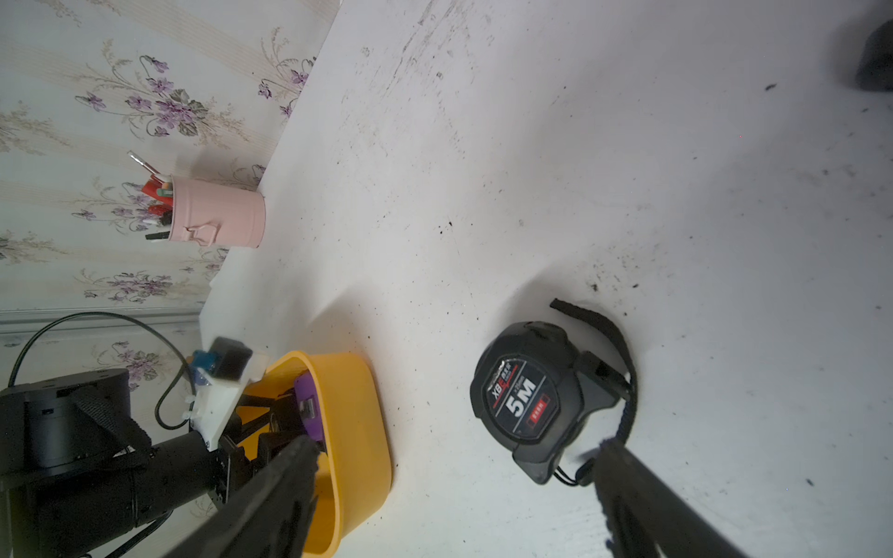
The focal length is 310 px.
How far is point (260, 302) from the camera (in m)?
0.52
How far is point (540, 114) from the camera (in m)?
0.21
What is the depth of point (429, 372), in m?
0.27
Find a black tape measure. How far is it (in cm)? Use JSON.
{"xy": [541, 384], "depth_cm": 16.4}
